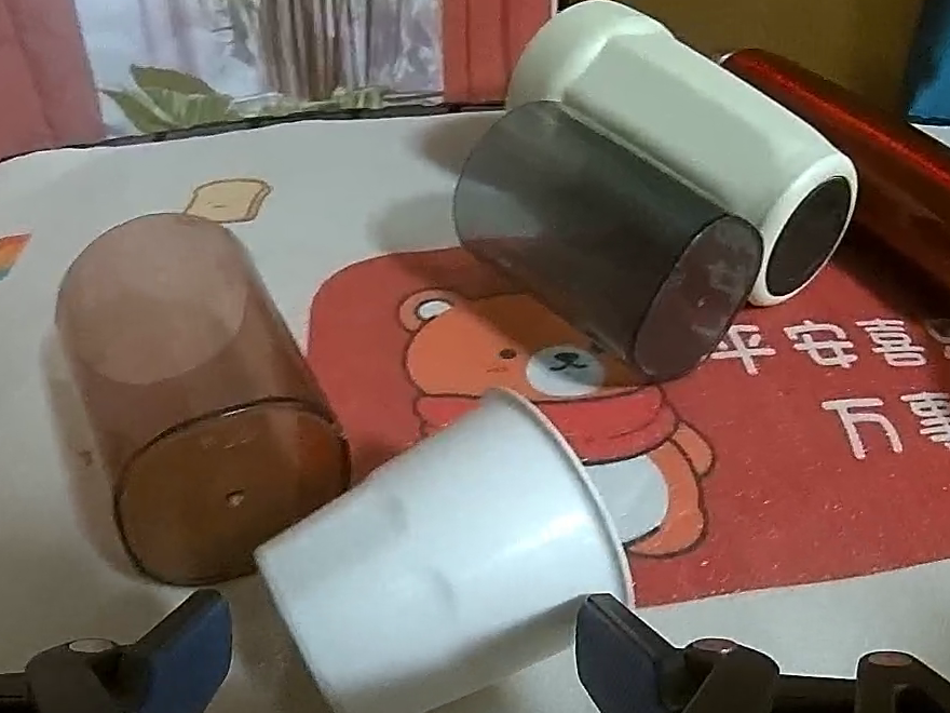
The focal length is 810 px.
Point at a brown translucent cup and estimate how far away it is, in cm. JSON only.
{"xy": [218, 436], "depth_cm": 18.1}
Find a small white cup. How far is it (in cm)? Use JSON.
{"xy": [440, 578], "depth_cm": 15.2}
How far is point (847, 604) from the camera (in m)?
0.19
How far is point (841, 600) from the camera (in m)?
0.20
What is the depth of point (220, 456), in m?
0.18
